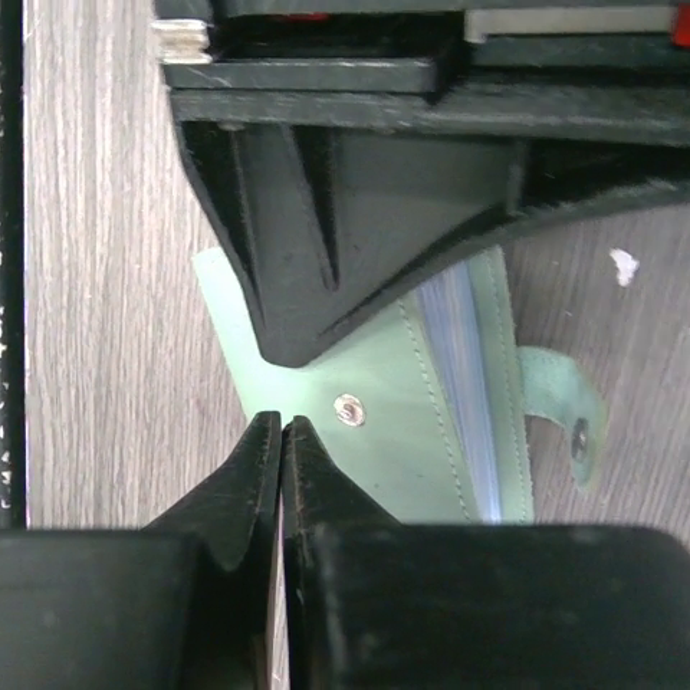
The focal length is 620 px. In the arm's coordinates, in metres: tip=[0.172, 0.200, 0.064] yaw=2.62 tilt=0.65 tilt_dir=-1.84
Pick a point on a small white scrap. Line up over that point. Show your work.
Small white scrap: pixel (627, 265)
Spot straight below the gripper: (313, 367)
Error right in the image ≈ 0.089 m
Error up in the image ≈ 0.035 m
Image right, in the arm's axes = (cos(yaw), sin(yaw)) = (cos(2.62), sin(2.62)) = (-0.867, 0.498)
Image up, in the arm's axes = (-sin(yaw), cos(yaw)) = (-0.498, -0.867)
Move = error right × image right + error up × image up = 0.089 × (-0.867, 0.498) + 0.035 × (-0.498, -0.867) = (-0.095, 0.014) m
New position = tip + move = (0.172, 0.200) + (-0.095, 0.014) = (0.077, 0.214) m
Distance to move = √((-0.095)² + 0.014²) = 0.096 m
Lined up before moving (within 0.02 m)? 0.096 ≥ 0.02, so no
